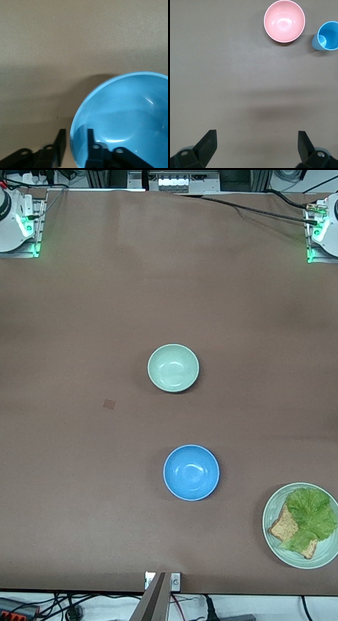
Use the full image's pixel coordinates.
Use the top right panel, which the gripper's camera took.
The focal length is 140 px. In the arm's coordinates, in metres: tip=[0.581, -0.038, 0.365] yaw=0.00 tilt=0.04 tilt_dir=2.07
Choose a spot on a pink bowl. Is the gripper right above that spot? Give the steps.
Pink bowl: at (284, 21)
Where the gripper would land: (266, 91)
Offset right in the image ~ 0.071 m
Offset up in the image ~ 0.253 m
Image right, in the arm's axes = (cos(yaw), sin(yaw)) = (cos(0.00), sin(0.00)) = (1.000, 0.000)
Image up, in the arm's axes = (-sin(yaw), cos(yaw)) = (0.000, 1.000)
Move = offset right * image right + offset up * image up = 0.071 * (1.000, 0.000) + 0.253 * (0.000, 1.000) = (0.071, 0.253) m
New position = tip + move = (0.581, -0.038) + (0.071, 0.253) = (0.652, 0.215) m
Length of the move = sqrt(0.071**2 + 0.253**2) = 0.263 m
Lined up (within 0.02 m)? 0.263 >= 0.02, so no
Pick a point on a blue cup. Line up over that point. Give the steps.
Blue cup: at (329, 35)
Where the gripper would land: (266, 91)
Offset right in the image ~ 0.222 m
Offset up in the image ~ 0.197 m
Image right, in the arm's axes = (cos(yaw), sin(yaw)) = (cos(0.00), sin(0.00)) = (1.000, 0.000)
Image up, in the arm's axes = (-sin(yaw), cos(yaw)) = (0.000, 1.000)
Move = offset right * image right + offset up * image up = 0.222 * (1.000, 0.000) + 0.197 * (0.000, 1.000) = (0.222, 0.197) m
New position = tip + move = (0.581, -0.038) + (0.222, 0.197) = (0.803, 0.159) m
Length of the move = sqrt(0.222**2 + 0.197**2) = 0.297 m
Already lined up (within 0.02 m)? 0.297 >= 0.02, so no
